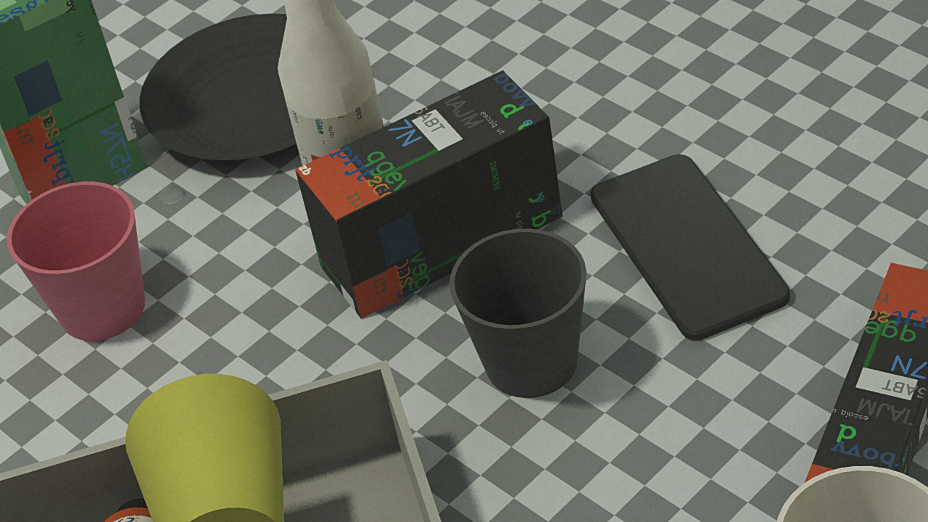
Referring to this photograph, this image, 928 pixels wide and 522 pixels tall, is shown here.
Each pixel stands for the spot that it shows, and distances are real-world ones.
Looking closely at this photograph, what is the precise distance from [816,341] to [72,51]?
1.769 feet

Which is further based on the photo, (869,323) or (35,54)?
(35,54)

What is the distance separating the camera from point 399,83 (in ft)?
4.81

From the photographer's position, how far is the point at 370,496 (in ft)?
3.92

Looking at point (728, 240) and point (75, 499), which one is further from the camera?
point (728, 240)

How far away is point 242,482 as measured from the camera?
1062 mm

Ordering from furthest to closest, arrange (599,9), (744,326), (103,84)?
(599,9) > (103,84) > (744,326)

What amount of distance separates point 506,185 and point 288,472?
24.3cm

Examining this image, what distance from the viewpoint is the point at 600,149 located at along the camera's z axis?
1387 mm

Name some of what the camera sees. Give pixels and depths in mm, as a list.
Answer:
- cup (76, 241): 1337 mm
- plate (221, 91): 1480 mm

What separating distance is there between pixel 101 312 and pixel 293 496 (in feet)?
0.65

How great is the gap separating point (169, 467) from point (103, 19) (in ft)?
1.96

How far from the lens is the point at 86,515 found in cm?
118.6

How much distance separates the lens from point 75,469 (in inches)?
45.54

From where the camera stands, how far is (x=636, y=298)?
4.209ft

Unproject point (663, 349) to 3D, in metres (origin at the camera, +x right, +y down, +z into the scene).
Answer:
(0.128, 0.056, 1.249)

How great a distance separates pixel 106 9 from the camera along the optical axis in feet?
5.18

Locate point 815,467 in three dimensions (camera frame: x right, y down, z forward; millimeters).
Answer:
(202, 119, 1122)
